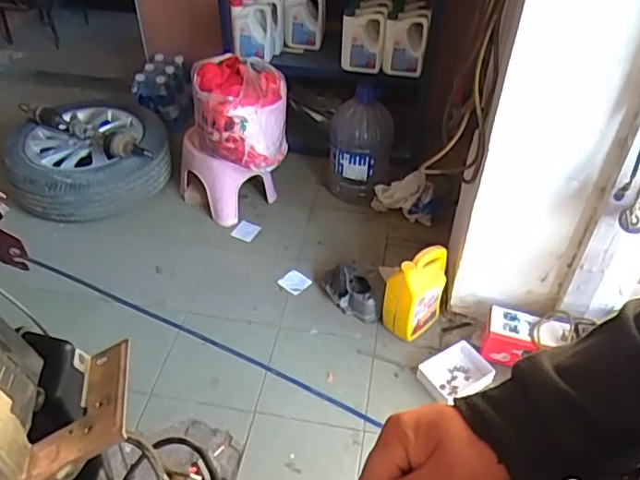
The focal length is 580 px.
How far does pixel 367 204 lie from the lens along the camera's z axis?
2261 millimetres

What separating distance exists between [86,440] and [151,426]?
3.658ft

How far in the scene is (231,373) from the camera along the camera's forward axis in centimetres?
168.2

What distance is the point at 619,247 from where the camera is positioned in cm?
153.9

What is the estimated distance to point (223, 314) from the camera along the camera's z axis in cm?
184.5

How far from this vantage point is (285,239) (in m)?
2.094

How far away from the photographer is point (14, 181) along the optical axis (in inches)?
80.50

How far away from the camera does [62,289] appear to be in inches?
72.85

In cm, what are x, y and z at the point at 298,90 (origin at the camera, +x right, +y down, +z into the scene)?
(-8.8, -62.2, 239.5)

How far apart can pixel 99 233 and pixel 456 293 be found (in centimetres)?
123.9

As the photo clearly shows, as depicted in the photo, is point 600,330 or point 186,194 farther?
point 186,194

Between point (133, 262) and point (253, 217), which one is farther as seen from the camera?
point (253, 217)

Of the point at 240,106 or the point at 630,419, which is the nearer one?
the point at 630,419

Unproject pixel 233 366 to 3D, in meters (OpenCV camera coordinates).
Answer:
(-0.255, 0.370, 1.699)

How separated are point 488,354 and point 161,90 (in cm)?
167.2

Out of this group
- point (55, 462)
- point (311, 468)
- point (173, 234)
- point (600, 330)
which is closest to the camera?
point (600, 330)

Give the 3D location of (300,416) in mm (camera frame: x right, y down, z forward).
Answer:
(-53, 488, 1594)

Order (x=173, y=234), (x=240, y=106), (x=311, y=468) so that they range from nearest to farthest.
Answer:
1. (x=311, y=468)
2. (x=240, y=106)
3. (x=173, y=234)

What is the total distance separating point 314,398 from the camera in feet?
5.377

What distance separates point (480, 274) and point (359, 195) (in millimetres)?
665

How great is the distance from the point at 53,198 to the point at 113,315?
0.505 meters

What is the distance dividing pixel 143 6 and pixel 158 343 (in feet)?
4.746

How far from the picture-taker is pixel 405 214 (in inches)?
86.96
